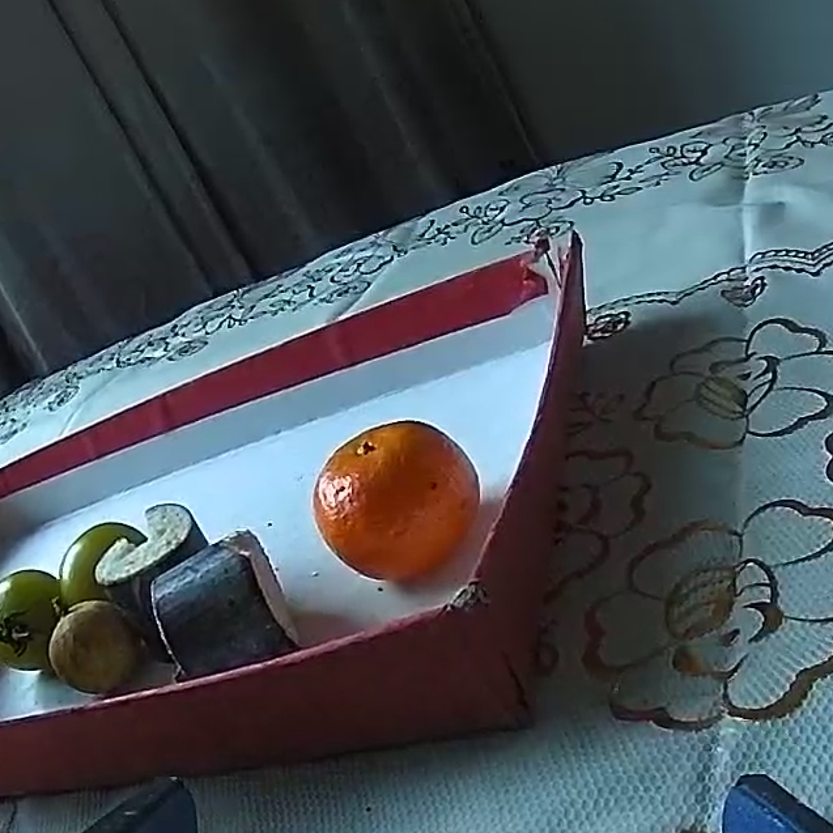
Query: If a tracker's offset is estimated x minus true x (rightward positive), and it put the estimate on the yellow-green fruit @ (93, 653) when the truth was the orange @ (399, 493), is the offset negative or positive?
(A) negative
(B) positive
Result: (A)
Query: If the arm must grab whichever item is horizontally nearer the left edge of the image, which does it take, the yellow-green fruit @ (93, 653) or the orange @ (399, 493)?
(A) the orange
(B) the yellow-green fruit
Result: (B)
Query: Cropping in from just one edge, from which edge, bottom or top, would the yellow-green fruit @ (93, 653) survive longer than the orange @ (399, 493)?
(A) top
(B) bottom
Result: (A)
